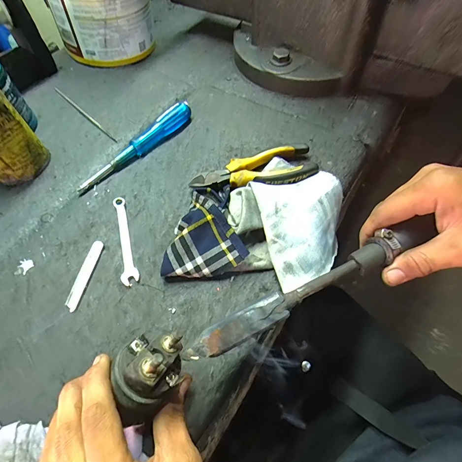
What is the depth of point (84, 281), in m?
0.316
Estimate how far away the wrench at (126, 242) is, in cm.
33.8
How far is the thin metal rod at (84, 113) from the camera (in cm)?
44.6
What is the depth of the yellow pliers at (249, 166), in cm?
36.8
